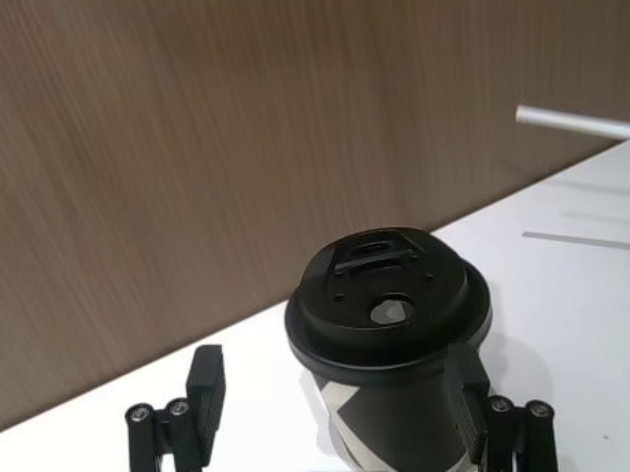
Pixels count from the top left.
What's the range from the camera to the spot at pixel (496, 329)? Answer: About 31.3 centimeters
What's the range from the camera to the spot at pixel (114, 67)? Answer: About 31.3 centimeters
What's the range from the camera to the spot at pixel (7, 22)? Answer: About 28.1 centimeters
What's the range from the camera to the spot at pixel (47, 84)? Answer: About 30.0 centimeters
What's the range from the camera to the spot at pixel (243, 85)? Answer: About 35.0 centimeters
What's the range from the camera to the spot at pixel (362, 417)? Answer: About 22.3 centimeters
